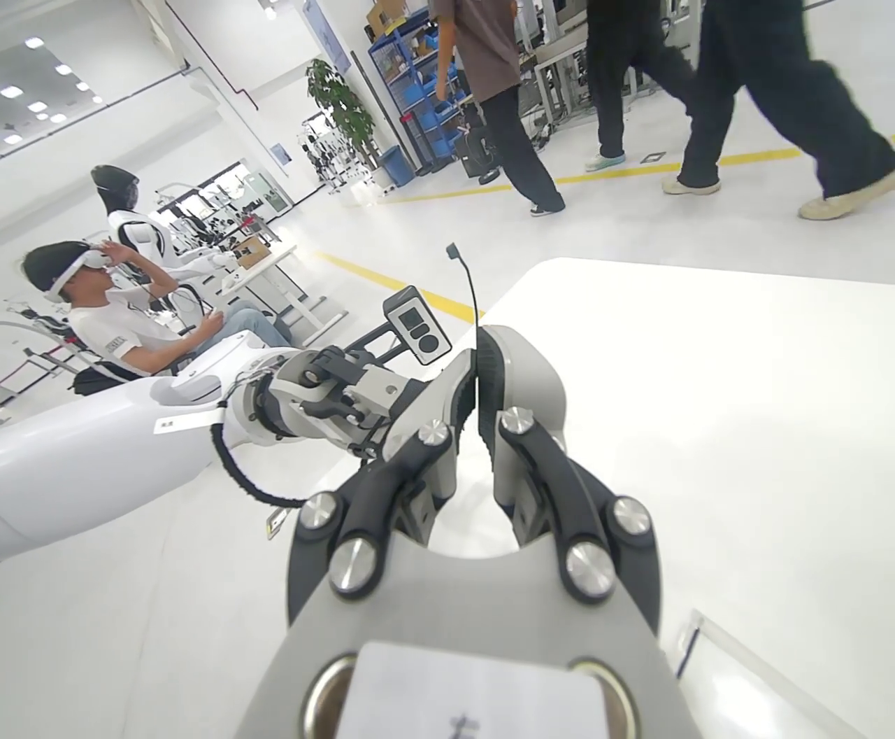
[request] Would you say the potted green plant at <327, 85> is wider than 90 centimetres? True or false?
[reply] false
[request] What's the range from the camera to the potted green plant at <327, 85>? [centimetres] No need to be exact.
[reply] 433
